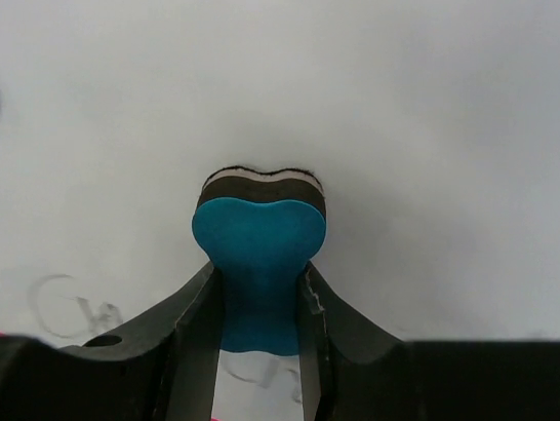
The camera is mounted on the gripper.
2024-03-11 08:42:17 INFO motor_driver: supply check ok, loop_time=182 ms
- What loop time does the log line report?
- 182 ms
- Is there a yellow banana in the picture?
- No, there is no banana in view.
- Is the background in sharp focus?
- No, the pale background is blurry and its markings look soft.
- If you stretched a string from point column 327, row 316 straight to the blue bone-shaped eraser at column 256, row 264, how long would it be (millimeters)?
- Approx. 38 mm
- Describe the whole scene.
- Two black gripper fingers come in from the bottom and close around a blue, bone-shaped object with dark and light layers at its far end. Behind it is a pale surface, with faint grey curved marks toward the bottom and small bits of red at the lower edge.
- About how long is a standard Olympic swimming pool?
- A standard Olympic swimming pool is 50 metres long.
